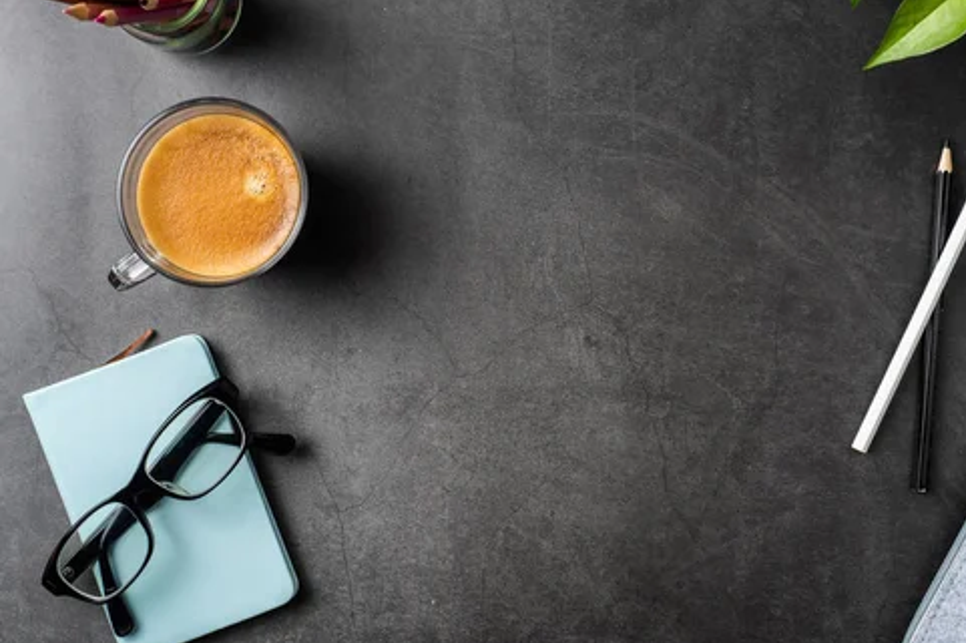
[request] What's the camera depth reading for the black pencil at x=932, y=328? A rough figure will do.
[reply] roughly 28 inches
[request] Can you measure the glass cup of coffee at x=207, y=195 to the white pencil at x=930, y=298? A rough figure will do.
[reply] roughly 14 inches
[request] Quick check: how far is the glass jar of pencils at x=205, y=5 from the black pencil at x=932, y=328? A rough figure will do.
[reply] roughly 16 inches
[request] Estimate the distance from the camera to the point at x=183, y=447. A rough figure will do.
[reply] roughly 28 inches
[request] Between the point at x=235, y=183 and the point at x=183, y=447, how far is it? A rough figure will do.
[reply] roughly 5 inches
